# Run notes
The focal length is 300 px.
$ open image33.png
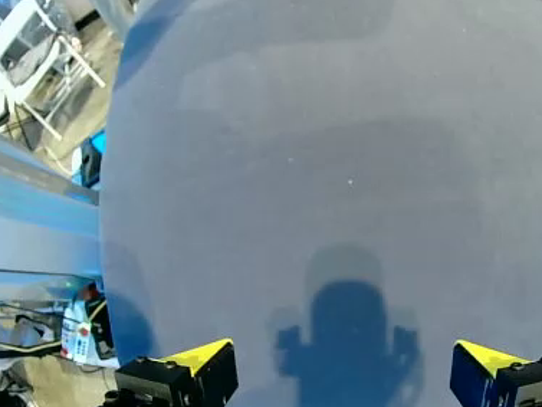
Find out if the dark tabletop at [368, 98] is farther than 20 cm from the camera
yes
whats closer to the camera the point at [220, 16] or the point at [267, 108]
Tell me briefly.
The point at [267, 108].
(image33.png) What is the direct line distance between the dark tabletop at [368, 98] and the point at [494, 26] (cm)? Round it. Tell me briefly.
About 24 cm apart.
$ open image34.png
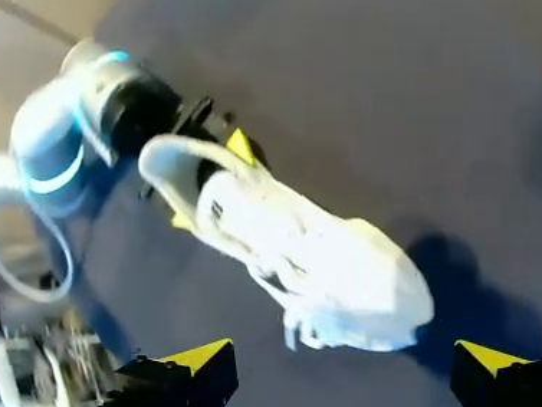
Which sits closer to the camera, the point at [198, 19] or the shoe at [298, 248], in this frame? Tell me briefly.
The shoe at [298, 248] is closer.
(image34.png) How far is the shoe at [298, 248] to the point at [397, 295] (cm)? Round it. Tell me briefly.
8 cm or so.
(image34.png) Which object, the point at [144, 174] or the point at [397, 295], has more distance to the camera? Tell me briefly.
The point at [144, 174] lies farther out.
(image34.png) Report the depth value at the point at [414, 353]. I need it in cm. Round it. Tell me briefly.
Approximately 24 cm.
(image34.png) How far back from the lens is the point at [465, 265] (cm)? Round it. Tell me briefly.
24 cm or so.
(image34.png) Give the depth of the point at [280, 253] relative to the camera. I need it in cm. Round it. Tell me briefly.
Looks like 22 cm.
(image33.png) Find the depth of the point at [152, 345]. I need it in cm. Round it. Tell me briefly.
It's 29 cm away.
